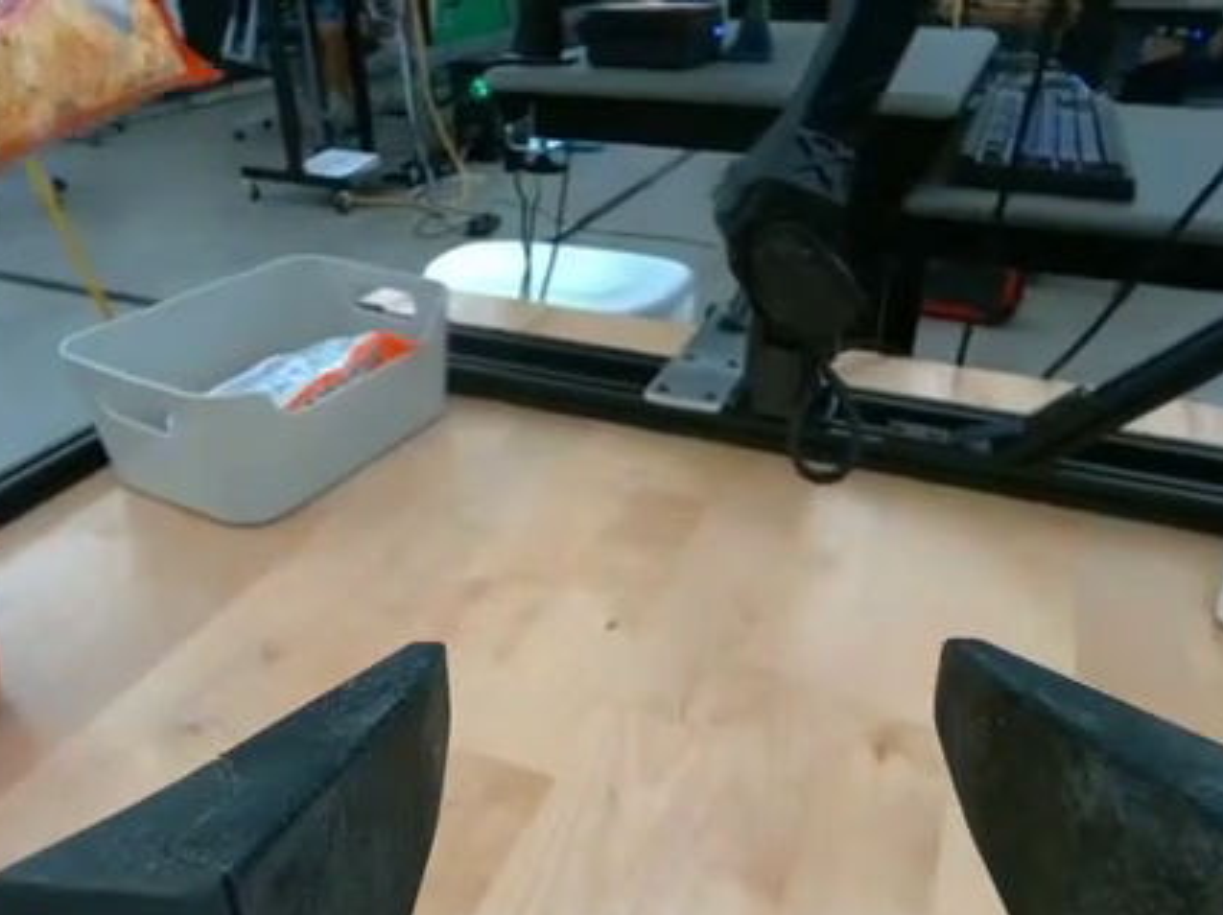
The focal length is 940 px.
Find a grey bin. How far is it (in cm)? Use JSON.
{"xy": [228, 456], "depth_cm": 47.5}
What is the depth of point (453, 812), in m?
0.342
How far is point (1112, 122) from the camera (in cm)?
97.2
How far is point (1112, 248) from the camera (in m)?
0.783
